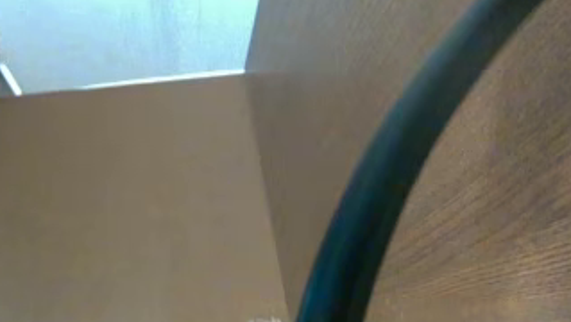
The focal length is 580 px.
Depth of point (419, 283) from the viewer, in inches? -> 15.7 in
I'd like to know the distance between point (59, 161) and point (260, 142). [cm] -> 30.5 cm
